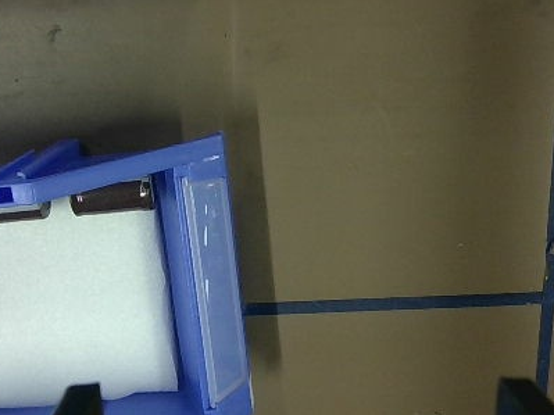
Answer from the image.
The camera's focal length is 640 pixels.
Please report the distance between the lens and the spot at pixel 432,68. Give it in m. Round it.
0.45 meters
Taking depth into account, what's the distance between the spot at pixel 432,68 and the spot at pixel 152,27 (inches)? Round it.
8 inches
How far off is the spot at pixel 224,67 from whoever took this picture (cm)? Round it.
44 centimeters
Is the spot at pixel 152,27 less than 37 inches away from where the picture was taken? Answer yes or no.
yes
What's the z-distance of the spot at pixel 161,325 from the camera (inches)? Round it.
18 inches
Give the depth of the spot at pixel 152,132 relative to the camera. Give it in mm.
452 millimeters
